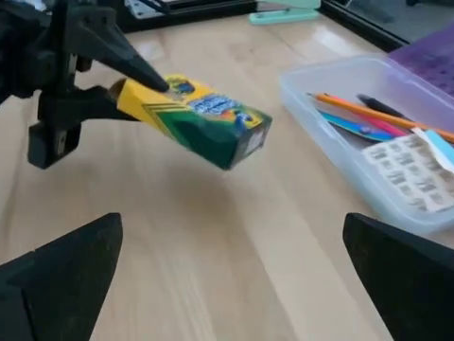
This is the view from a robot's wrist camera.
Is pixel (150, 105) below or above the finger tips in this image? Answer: Above
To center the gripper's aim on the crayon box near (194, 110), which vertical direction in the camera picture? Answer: Up
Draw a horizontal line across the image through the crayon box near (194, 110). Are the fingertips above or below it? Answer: Below
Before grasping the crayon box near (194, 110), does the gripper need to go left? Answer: Yes
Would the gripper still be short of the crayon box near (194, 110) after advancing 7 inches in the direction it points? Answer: No
